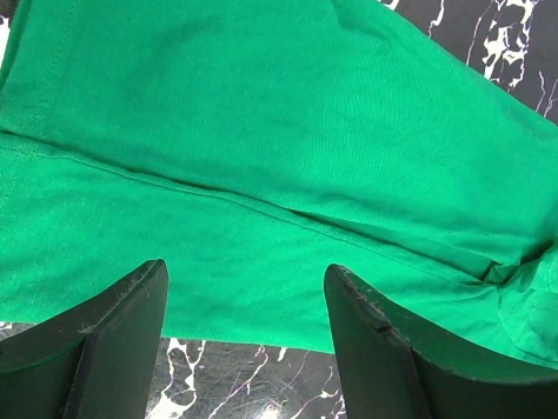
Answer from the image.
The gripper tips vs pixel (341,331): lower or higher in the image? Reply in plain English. The gripper tips are higher in the image.
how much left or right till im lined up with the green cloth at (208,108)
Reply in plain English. Looks like 0.020 m left.
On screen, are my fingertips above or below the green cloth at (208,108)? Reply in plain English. The fingertips appear below the green cloth at (208,108) in the photo.
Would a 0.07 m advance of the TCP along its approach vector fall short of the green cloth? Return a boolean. true
